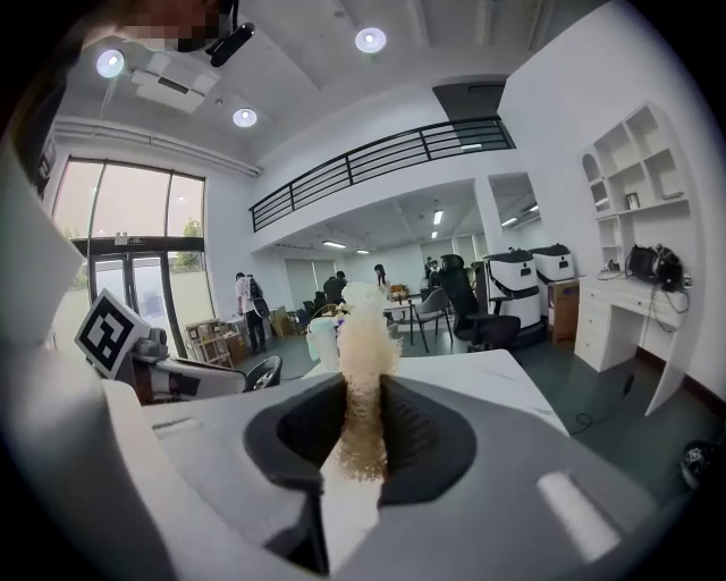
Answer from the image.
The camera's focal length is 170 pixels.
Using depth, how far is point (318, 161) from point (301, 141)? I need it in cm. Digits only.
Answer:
97.9
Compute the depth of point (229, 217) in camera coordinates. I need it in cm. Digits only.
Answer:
348.5
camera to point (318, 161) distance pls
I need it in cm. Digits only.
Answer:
326.3
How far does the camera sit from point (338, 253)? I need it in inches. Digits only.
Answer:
231.7
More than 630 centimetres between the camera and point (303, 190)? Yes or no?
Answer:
no
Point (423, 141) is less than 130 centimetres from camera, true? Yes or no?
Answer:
no
